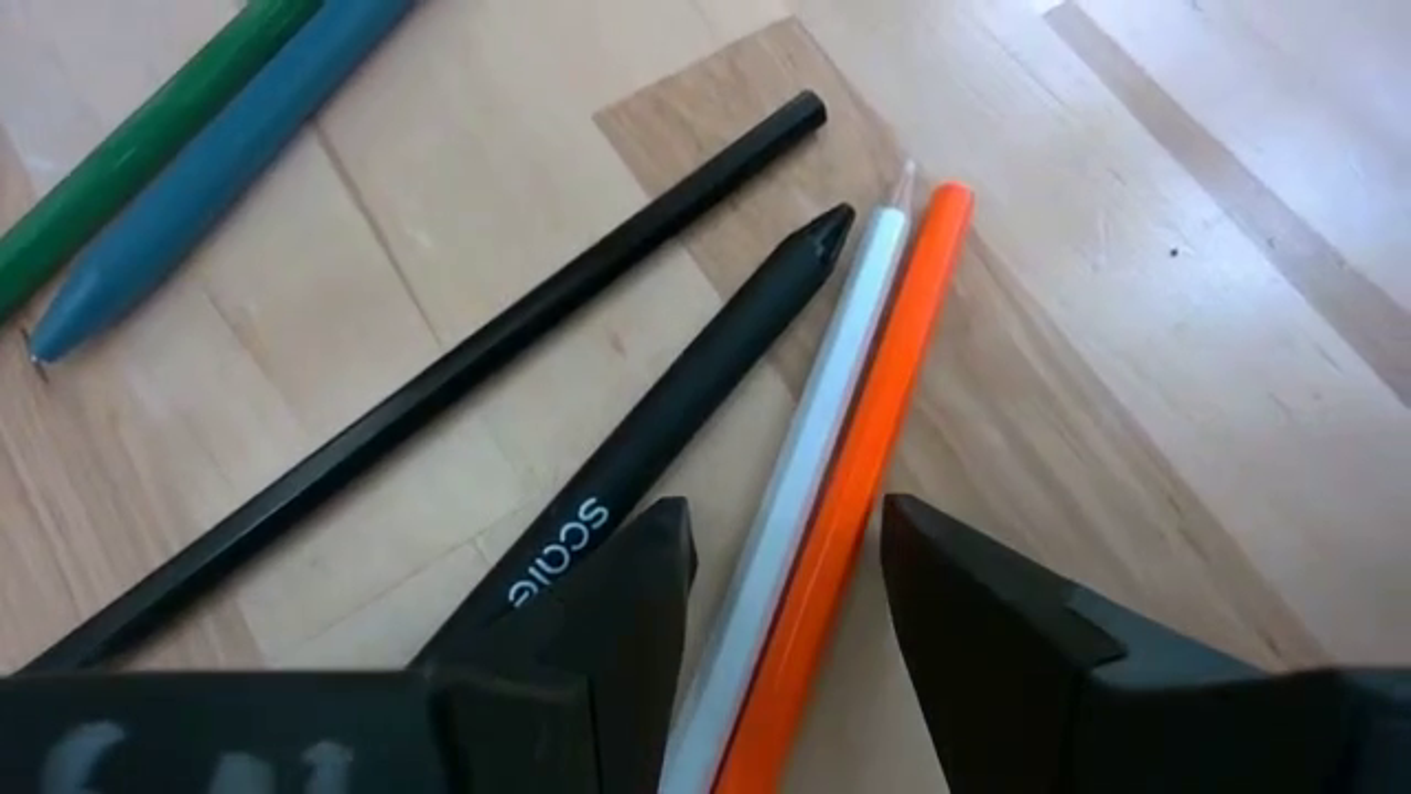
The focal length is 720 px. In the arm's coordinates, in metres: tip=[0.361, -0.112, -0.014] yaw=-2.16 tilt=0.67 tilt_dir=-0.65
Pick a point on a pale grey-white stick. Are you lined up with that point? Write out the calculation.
Pale grey-white stick: at (803, 477)
Where the gripper would land if it went straight down: (778, 529)
Offset right in the image ≈ 0.003 m
Offset up in the image ≈ 0.007 m
Image right, in the arm's axes = (cos(yaw), sin(yaw)) = (cos(-2.16), sin(-2.16)) = (-0.556, -0.831)
Image up, in the arm's axes = (-sin(yaw), cos(yaw)) = (0.831, -0.556)
Move = offset right × image right + offset up × image up = 0.003 × (-0.556, -0.831) + 0.007 × (0.831, -0.556) = (0.004, -0.006) m
Target = tip + move = (0.361, -0.112) + (0.004, -0.006) = (0.365, -0.118) m
Length of the move = √(0.004² + (-0.006)²) = 0.007 m
Lined up (within 0.02 m)? 0.007 < 0.02, so yes
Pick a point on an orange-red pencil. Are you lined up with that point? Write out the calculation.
Orange-red pencil: at (849, 477)
Where the gripper would land if it went straight down: (778, 529)
Offset right in the image ≈ 0.010 m
Offset up in the image ≈ 0.007 m
Image right, in the arm's axes = (cos(yaw), sin(yaw)) = (cos(-2.16), sin(-2.16)) = (-0.556, -0.831)
Image up, in the arm's axes = (-sin(yaw), cos(yaw)) = (0.831, -0.556)
Move = offset right × image right + offset up × image up = 0.010 × (-0.556, -0.831) + 0.007 × (0.831, -0.556) = (0.000, -0.012) m
Target = tip + move = (0.361, -0.112) + (0.000, -0.012) = (0.361, -0.124) m
Length of the move = √(0.000² + (-0.012)²) = 0.012 m
Lined up (within 0.02 m)? 0.012 < 0.02, so yes
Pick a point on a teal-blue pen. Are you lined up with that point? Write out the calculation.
Teal-blue pen: at (221, 144)
Where the gripper would land if it went straight down: (778, 529)
Offset right in the image ≈ -0.087 m
Offset up in the image ≈ 0.056 m
Image right, in the arm's axes = (cos(yaw), sin(yaw)) = (cos(-2.16), sin(-2.16)) = (-0.556, -0.831)
Image up, in the arm's axes = (-sin(yaw), cos(yaw)) = (0.831, -0.556)
Move = offset right × image right + offset up × image up = -0.087 × (-0.556, -0.831) + 0.056 × (0.831, -0.556) = (0.095, 0.041) m
Target = tip + move = (0.361, -0.112) + (0.095, 0.041) = (0.456, -0.071) m
Length of the move = √(0.095² + 0.041²) = 0.103 m
Lined up (within 0.02 m)? 0.103 ≥ 0.02, so no
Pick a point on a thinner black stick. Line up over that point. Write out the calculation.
Thinner black stick: at (444, 376)
Where the gripper would land if it went straight down: (778, 529)
Offset right in the image ≈ -0.049 m
Offset up in the image ≈ 0.020 m
Image right, in the arm's axes = (cos(yaw), sin(yaw)) = (cos(-2.16), sin(-2.16)) = (-0.556, -0.831)
Image up, in the arm's axes = (-sin(yaw), cos(yaw)) = (0.831, -0.556)
Move = offset right × image right + offset up × image up = -0.049 × (-0.556, -0.831) + 0.020 × (0.831, -0.556) = (0.044, 0.030) m
Target = tip + move = (0.361, -0.112) + (0.044, 0.030) = (0.405, -0.082) m
Length of the move = √(0.044² + 0.030²) = 0.053 m
Lined up before the move (within 0.02 m)? 0.053 ≥ 0.02, so no
